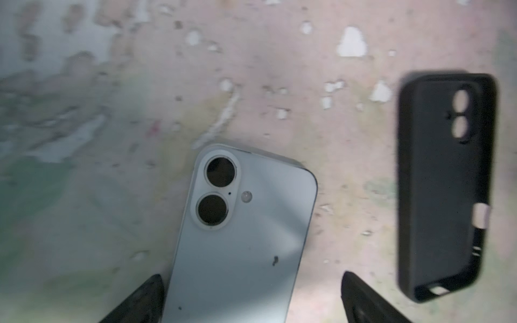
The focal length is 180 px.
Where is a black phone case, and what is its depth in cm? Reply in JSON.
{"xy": [444, 164], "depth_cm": 13.7}
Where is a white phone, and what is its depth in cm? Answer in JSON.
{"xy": [250, 205], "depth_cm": 9.0}
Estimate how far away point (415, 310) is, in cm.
14.4
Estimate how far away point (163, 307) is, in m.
0.090
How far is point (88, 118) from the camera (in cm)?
8.3
